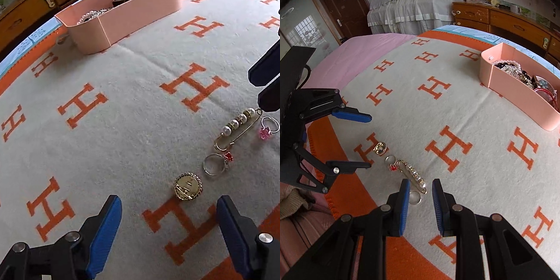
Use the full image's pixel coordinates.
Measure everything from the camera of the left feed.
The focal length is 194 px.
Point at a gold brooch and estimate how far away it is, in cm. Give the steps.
Position in the image: (188, 185)
Opposite edges: (173, 186), (202, 186)
Apparent size = 202 - 173 = 29 px
True size ≈ 1.9 cm
Depth = focal length · true size / apparent size = 194 · 1.9 / 29 = 12.7 cm
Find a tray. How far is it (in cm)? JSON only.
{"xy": [136, 11], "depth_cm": 20.1}
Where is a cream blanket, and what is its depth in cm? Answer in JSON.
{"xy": [136, 114], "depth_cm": 16.6}
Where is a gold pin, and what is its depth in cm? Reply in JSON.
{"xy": [236, 127], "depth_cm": 14.3}
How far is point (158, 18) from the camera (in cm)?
22.8
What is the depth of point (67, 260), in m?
0.060
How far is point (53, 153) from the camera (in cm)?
16.6
